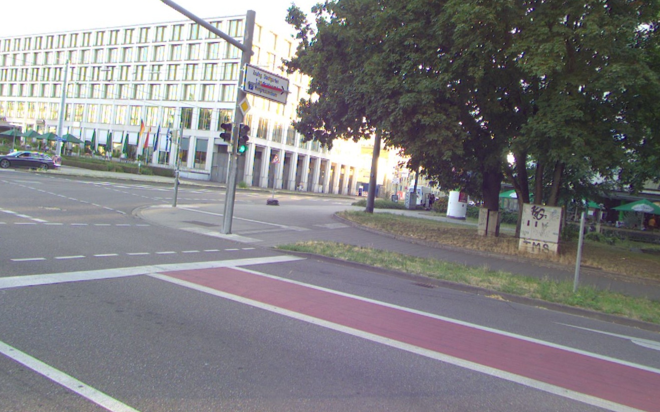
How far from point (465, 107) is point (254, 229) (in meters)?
8.49

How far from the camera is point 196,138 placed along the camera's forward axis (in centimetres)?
7171

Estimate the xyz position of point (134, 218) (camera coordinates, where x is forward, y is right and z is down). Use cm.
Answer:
(1641, -656, 38)

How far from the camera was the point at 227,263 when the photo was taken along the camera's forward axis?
9.64 metres

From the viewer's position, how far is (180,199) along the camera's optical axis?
25.6 metres

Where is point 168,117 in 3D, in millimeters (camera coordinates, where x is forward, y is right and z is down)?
(74721, -24730, -13096)

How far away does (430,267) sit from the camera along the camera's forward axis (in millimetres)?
12258

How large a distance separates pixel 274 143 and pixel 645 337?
70101 millimetres

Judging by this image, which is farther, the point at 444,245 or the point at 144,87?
the point at 144,87

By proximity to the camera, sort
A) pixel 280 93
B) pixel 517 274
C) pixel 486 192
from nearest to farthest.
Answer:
1. pixel 517 274
2. pixel 280 93
3. pixel 486 192

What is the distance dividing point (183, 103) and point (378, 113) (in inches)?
2510

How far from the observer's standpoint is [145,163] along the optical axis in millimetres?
67653

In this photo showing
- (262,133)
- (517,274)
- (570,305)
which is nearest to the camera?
(570,305)

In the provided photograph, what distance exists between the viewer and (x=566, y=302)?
958 cm

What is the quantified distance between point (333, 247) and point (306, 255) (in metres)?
1.94

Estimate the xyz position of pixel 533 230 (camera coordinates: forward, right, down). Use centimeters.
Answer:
(1602, 645, 74)

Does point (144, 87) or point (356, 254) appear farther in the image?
point (144, 87)

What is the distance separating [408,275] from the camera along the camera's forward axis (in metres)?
10.8

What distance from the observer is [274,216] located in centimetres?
2136

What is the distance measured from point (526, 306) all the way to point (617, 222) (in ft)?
136

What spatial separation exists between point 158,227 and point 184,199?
1143cm

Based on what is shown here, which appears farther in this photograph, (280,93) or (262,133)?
(262,133)

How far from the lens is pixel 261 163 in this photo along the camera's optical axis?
74.6 metres
